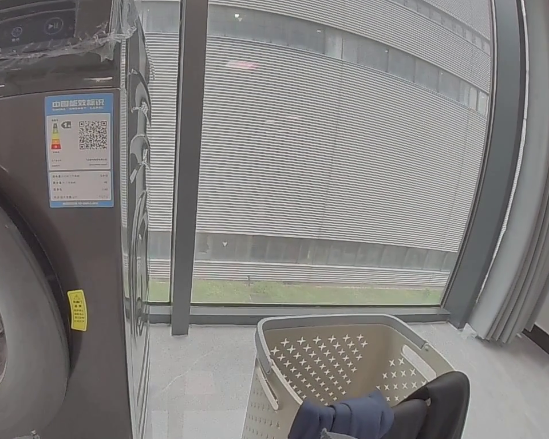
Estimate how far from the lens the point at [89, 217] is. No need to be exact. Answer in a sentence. The point at [89, 217] sits 25 cm from the camera.
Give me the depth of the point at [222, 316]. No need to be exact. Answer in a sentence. The camera sees the point at [222, 316] at a depth of 112 cm.
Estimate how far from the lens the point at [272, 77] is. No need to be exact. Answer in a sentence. The point at [272, 77] appears at a camera distance of 106 cm.
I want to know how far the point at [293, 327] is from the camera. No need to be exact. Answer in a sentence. In this image, the depth of the point at [293, 327] is roughly 60 cm.
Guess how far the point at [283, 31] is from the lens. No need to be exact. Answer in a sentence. The range from the camera to the point at [283, 31] is 104 cm.
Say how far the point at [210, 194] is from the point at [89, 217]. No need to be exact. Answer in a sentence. The segment joining the point at [210, 194] and the point at [89, 217] has a length of 83 cm.
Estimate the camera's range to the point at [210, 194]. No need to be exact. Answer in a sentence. From the viewpoint of this photo, the point at [210, 194] is 108 cm away.
